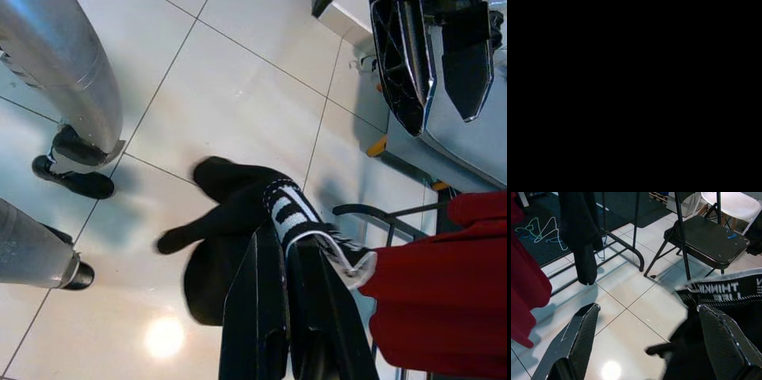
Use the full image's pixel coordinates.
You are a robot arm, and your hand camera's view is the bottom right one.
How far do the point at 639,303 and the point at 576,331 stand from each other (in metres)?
0.942

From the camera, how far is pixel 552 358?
6.6cm

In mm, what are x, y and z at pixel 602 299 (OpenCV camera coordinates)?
(-199, 77, 1002)

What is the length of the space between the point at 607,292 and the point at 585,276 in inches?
10.65

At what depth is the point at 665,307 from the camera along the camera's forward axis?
101.7cm

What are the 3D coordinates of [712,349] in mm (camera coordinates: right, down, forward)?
(40, 33, 89)

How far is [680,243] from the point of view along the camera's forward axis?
87.0 cm

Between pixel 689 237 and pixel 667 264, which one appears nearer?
pixel 689 237

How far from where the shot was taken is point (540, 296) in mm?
717

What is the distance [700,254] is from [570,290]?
754 mm

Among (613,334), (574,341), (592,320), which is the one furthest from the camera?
(613,334)

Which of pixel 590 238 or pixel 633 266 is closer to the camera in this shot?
pixel 590 238

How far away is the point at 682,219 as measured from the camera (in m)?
0.802

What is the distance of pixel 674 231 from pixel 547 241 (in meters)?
0.940

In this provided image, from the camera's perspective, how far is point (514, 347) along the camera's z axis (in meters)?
0.781

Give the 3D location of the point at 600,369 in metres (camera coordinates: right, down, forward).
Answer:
(-0.162, 0.375, 0.764)

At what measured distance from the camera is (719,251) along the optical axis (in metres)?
0.857

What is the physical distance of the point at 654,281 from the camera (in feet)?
3.747

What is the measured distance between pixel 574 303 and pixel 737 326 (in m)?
0.973

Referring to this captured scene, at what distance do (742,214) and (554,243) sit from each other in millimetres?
1320

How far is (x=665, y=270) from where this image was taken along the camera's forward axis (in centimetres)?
122.2

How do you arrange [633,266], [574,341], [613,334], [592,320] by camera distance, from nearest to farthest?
[574,341] → [592,320] → [613,334] → [633,266]
